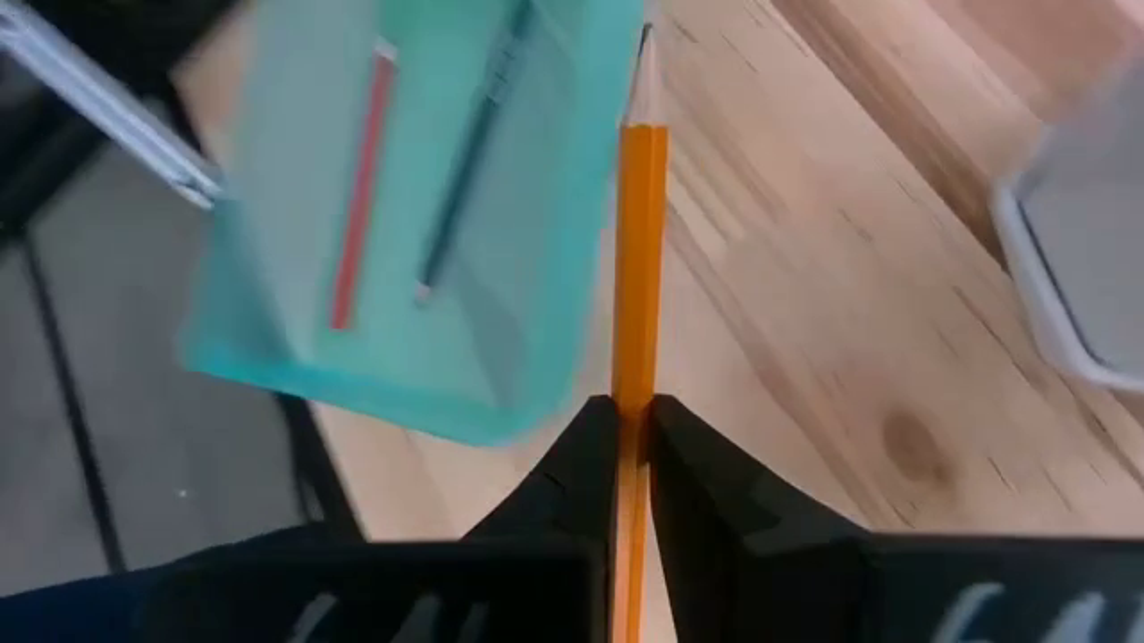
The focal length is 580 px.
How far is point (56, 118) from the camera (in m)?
0.422
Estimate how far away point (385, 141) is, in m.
0.327
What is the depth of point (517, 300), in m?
0.288
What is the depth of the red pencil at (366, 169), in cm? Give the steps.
True size ≈ 16.8 cm
Edge pixels: (340, 330), (387, 44)
Apparent size = √((387 - 340)² + (330 - 44)²) = 290 px
Distance = focal length · true size / apparent size = 580 · 16.8 / 290 = 33.6 cm
